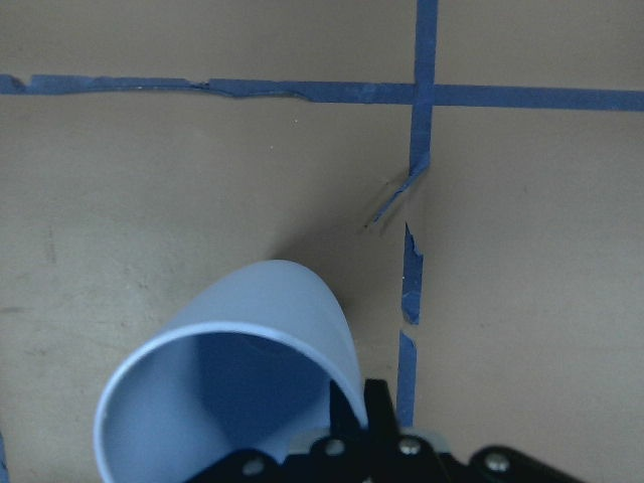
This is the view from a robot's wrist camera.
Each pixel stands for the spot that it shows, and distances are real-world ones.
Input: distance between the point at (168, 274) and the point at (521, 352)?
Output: Approx. 19.5 cm
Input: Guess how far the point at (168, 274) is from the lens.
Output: Approx. 24.8 cm
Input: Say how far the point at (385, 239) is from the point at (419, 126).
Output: Approx. 6.0 cm
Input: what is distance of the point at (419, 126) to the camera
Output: Approx. 23.1 cm
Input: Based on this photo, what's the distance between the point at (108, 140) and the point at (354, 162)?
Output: Approx. 12.5 cm
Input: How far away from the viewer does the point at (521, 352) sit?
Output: Approx. 25.2 cm
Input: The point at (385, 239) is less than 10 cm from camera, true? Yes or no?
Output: No
